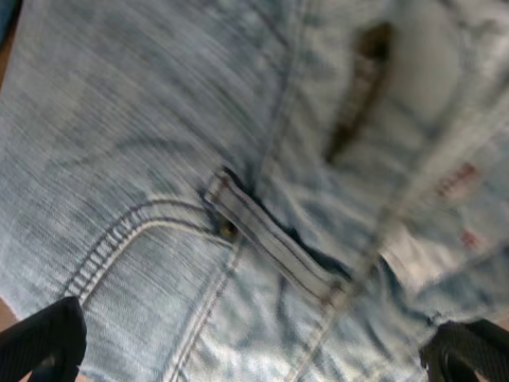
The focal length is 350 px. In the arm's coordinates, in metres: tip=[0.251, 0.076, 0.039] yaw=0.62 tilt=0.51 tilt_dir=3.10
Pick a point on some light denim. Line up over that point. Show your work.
Light denim: pixel (259, 263)
Spot straight below the gripper: (266, 296)
Error right in the image ≈ -0.002 m
Error up in the image ≈ 0.010 m
Image right, in the arm's axes = (cos(yaw), sin(yaw)) = (cos(0.62), sin(0.62)) = (0.814, 0.581)
Image up, in the arm's axes = (-sin(yaw), cos(yaw)) = (-0.581, 0.814)
Move = error right × image right + error up × image up = -0.002 × (0.814, 0.581) + 0.010 × (-0.581, 0.814) = (-0.007, 0.007) m
Target = tip + move = (0.251, 0.076) + (-0.007, 0.007) = (0.244, 0.083) m
Distance to move = √((-0.007)² + 0.007²) = 0.010 m
Lined up already (within 0.02 m)? 0.010 < 0.02, so yes
